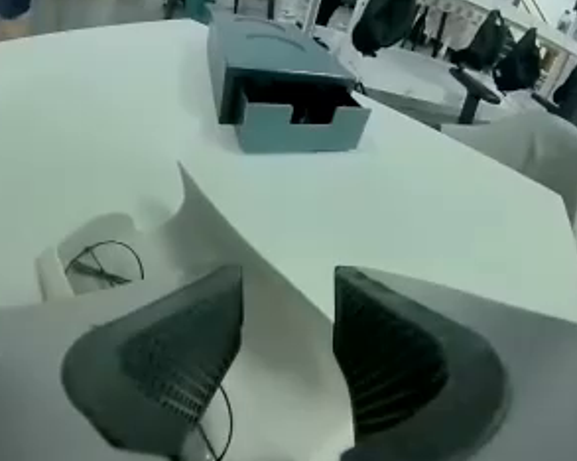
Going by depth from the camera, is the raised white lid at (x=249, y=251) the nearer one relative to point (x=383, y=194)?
Yep
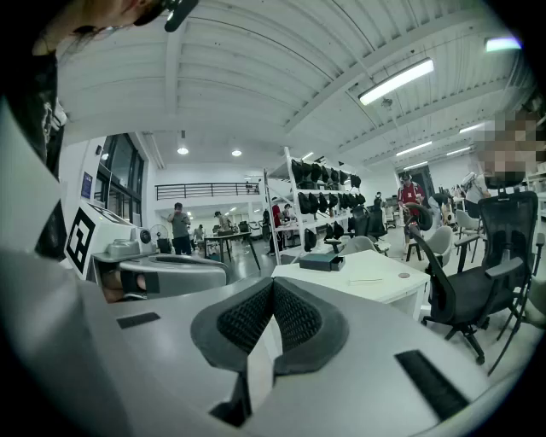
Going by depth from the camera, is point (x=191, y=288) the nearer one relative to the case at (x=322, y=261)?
Yep
